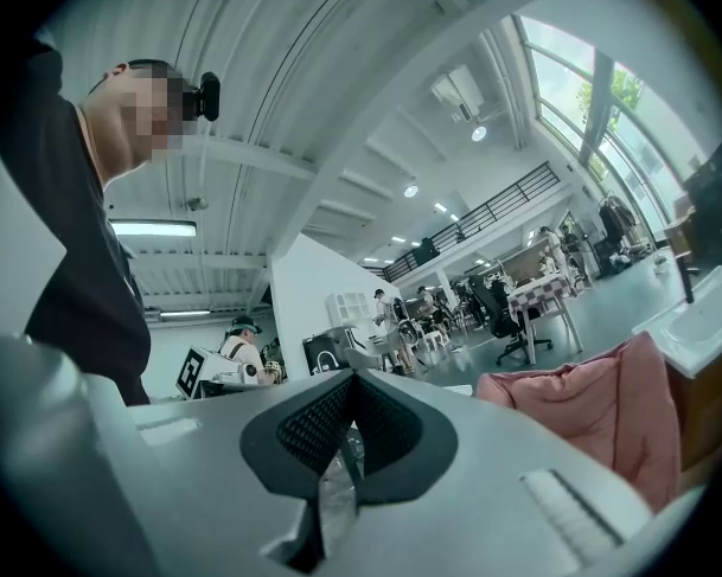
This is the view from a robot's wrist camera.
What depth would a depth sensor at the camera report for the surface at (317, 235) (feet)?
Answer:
I'd say 22.1ft.
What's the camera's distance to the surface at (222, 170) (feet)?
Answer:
It's roughly 4.0ft from the lens.
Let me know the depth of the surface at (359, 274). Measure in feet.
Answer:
Looks like 15.6ft.
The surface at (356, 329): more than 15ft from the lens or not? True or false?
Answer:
false
